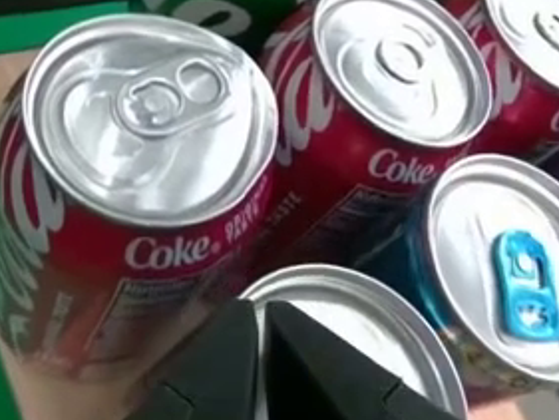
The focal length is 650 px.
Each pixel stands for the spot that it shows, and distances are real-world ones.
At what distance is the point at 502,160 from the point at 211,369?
0.101 metres

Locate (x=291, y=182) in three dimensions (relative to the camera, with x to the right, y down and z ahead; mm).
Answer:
(3, -7, 175)

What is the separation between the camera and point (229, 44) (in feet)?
0.484

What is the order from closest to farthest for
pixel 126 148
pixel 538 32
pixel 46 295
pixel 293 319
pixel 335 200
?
pixel 293 319, pixel 126 148, pixel 46 295, pixel 335 200, pixel 538 32

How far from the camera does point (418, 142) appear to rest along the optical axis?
0.531 feet

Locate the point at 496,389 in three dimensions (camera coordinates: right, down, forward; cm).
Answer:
(4.4, 3.7, 13.7)

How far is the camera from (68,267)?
5.12 inches

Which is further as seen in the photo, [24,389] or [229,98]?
[24,389]

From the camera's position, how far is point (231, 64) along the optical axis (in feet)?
0.467

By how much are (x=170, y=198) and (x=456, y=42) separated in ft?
0.341

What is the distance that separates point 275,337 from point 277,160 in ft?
0.291

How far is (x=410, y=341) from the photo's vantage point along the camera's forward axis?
4.98 inches

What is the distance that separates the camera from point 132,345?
177mm

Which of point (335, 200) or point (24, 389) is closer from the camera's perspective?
point (335, 200)

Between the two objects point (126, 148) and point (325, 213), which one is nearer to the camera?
point (126, 148)

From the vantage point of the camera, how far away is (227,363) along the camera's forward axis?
8.0 centimetres

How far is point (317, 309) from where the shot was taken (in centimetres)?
11.7

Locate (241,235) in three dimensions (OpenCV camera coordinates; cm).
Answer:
(-0.9, 0.6, 14.3)

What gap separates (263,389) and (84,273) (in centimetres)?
5.1

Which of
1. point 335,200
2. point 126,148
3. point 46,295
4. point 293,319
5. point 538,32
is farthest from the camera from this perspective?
point 538,32

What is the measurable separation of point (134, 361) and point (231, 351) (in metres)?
0.126

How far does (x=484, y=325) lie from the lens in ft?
0.431
